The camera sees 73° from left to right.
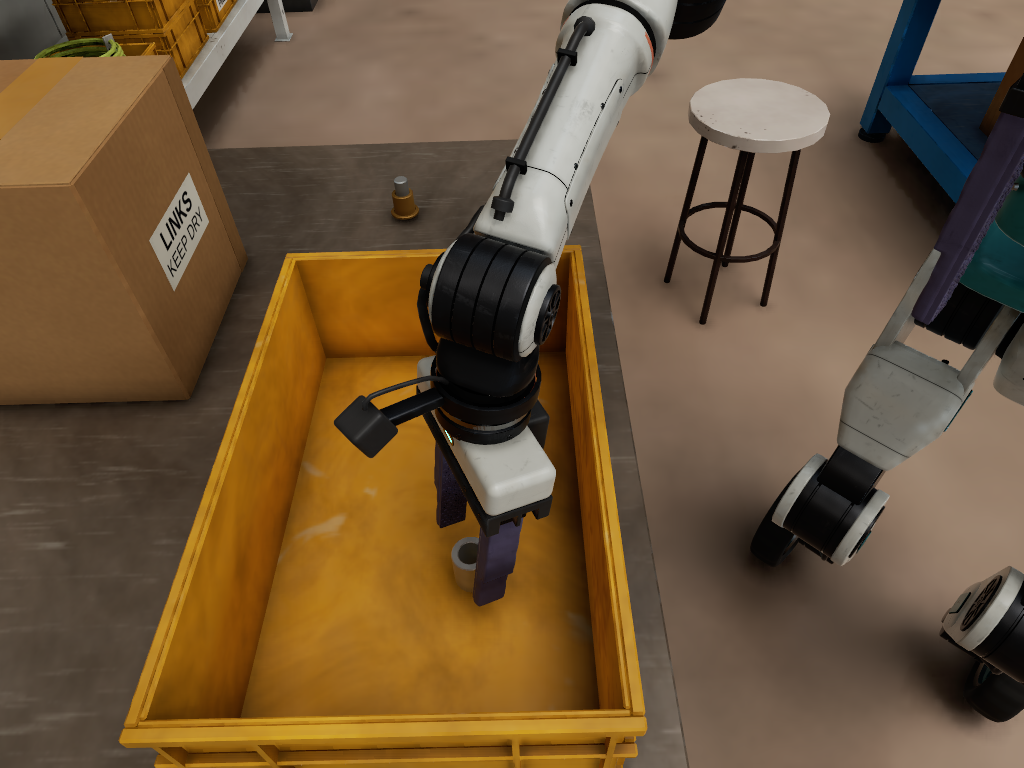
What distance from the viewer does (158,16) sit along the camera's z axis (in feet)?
6.95

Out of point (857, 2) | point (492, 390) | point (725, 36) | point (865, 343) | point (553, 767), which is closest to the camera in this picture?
point (492, 390)

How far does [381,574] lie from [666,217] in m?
1.81

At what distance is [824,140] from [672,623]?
1955 mm

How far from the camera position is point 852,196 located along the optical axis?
2.23 metres

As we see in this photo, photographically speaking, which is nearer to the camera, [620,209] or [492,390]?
[492,390]

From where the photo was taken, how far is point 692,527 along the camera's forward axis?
1415 mm

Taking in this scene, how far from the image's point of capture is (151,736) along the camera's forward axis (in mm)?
393

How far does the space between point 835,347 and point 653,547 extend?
77.8cm

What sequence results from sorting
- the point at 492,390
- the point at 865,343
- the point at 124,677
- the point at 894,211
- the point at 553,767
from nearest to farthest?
the point at 492,390
the point at 553,767
the point at 124,677
the point at 865,343
the point at 894,211

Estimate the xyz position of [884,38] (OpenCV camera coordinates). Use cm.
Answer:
(165.3, -153.3, 307.5)

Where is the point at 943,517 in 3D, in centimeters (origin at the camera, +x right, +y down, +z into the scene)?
(88.2, 27.3, 141.6)

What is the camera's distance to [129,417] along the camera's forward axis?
2.466ft

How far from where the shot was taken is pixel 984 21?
3.18 metres

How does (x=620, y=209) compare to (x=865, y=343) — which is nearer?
(x=865, y=343)

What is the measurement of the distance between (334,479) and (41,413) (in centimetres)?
35.5

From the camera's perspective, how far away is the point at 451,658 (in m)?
0.56

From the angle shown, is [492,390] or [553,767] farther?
[553,767]

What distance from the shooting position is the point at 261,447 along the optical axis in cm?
59.1

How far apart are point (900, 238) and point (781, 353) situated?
2.214 ft

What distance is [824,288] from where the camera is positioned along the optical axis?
1.92m

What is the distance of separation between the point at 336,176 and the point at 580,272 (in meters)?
0.58

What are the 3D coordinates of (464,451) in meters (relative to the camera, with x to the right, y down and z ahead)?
(-0.030, 0.043, 0.438)
